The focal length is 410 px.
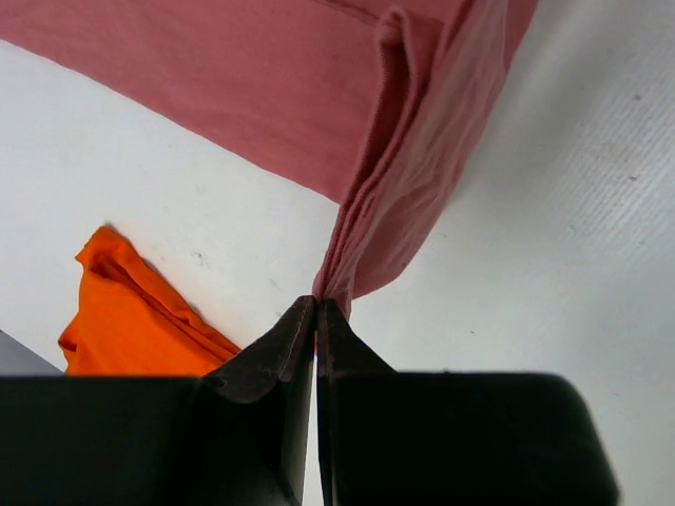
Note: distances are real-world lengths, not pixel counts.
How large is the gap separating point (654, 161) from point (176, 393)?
251 millimetres

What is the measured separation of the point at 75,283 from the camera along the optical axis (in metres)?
0.444

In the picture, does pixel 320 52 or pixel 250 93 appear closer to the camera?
pixel 320 52

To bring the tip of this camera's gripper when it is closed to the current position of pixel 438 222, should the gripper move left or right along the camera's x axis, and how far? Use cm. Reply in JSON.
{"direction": "right", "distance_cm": 7.2}

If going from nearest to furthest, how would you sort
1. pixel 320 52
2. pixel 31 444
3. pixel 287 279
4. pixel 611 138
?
pixel 31 444, pixel 611 138, pixel 320 52, pixel 287 279

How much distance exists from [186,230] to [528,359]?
0.925 feet

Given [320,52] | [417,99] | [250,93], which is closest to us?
[417,99]

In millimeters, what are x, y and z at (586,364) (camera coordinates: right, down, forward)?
(161, 66, 259)

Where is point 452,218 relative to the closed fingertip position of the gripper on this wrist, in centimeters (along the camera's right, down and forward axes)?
(8.0, -4.2, 10.6)

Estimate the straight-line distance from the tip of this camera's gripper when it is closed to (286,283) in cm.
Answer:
18.4

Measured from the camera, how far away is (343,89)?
0.245m

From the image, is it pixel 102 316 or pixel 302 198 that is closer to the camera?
pixel 302 198

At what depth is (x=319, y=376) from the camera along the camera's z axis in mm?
79

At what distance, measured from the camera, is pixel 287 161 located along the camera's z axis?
0.930ft

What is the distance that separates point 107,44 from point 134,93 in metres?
0.036

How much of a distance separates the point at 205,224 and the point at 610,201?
281 millimetres

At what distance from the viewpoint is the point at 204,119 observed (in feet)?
0.968

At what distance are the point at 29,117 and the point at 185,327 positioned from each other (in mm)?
237

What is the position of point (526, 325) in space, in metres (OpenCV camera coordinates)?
(0.125, 0.042, 0.264)

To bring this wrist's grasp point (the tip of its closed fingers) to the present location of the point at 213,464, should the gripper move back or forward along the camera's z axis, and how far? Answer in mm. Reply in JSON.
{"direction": "back", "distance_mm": 115}

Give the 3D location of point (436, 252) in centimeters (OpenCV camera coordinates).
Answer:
(6.7, -0.5, 26.9)

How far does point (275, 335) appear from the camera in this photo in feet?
0.344

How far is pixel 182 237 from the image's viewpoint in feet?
1.163

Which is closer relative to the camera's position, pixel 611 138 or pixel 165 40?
pixel 611 138

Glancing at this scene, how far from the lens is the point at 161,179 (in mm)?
337

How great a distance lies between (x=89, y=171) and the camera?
0.366 m

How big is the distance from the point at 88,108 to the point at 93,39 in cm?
6.0
